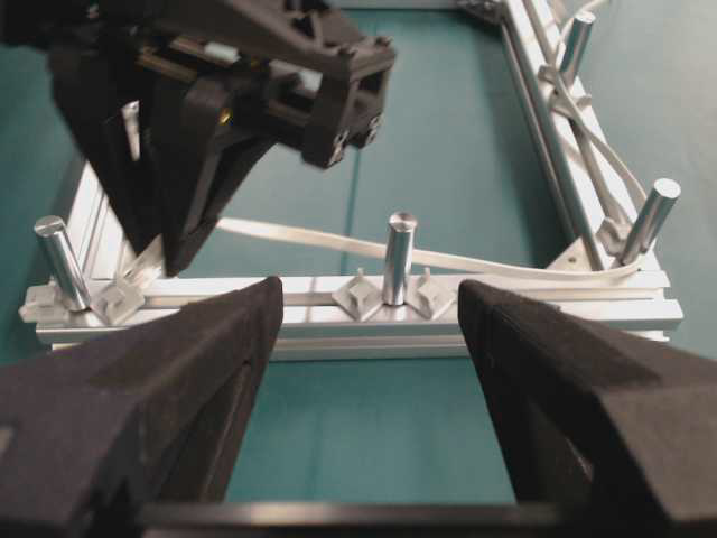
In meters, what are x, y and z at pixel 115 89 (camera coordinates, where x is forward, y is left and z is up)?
(0.242, 0.078, 0.060)

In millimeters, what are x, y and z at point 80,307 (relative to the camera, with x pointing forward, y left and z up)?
(330, 123, -20)

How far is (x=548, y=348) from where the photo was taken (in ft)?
0.346

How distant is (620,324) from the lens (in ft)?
1.138

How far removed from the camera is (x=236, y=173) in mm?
272

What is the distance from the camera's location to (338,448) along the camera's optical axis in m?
0.324

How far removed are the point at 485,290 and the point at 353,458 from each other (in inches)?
7.59

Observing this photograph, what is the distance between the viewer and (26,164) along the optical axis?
444 millimetres

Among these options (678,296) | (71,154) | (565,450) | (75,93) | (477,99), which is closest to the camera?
(565,450)

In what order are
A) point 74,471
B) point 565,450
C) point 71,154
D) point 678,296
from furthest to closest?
point 71,154
point 678,296
point 565,450
point 74,471

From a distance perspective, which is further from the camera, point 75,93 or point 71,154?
point 71,154

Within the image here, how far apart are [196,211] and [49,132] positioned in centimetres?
25.8

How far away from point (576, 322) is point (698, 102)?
466 millimetres

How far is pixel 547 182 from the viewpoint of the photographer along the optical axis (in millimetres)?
448

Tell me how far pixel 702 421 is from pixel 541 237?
1.120 ft

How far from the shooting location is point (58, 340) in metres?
0.333

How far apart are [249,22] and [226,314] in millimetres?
117

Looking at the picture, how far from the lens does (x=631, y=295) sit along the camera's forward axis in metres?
0.354

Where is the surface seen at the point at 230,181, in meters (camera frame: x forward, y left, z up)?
(0.271, 0.044, 0.032)

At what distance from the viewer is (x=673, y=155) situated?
471mm

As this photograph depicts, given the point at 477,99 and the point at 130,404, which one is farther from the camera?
the point at 477,99

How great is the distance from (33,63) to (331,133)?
1.232 feet
